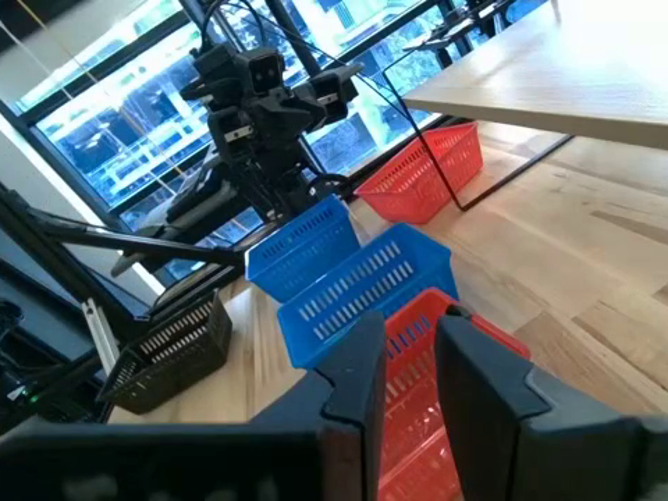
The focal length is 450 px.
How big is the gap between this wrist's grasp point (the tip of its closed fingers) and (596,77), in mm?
213

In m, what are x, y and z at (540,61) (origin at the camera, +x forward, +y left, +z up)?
(0.309, -0.147, 0.134)

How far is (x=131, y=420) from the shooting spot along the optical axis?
0.55m

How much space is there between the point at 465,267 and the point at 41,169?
244.8cm

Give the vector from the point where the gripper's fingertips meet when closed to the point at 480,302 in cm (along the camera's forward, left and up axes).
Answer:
(26.2, -10.5, -2.5)

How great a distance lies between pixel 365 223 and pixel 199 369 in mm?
288

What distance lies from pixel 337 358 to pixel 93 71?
8.514ft

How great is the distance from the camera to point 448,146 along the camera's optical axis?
56.1 centimetres

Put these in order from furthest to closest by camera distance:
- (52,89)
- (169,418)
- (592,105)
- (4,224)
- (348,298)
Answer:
1. (52,89)
2. (4,224)
3. (169,418)
4. (348,298)
5. (592,105)

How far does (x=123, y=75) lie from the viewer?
2255mm

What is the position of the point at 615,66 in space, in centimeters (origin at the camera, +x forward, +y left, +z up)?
(23.4, -15.4, 10.1)

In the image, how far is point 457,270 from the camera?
0.42 meters

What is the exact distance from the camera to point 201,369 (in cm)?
54.6

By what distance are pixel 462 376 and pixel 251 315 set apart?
0.55m

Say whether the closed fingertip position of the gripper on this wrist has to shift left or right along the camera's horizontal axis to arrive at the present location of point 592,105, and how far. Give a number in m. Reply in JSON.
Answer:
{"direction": "right", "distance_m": 0.108}

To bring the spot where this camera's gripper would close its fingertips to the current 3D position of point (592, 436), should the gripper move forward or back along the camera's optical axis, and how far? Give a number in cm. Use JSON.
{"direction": "back", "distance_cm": 6.4}

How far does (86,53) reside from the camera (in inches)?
86.92

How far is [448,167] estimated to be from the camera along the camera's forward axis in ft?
1.79

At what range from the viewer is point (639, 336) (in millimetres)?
267

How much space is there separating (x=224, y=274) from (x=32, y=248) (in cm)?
27.2

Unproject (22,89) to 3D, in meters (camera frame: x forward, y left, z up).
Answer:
(2.228, 1.465, 0.760)

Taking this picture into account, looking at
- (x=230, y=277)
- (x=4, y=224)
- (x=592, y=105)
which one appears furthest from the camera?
(x=230, y=277)

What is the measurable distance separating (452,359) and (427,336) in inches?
8.91

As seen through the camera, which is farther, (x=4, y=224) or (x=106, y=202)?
(x=106, y=202)

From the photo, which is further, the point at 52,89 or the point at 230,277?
the point at 52,89

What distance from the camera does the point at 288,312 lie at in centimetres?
44.3
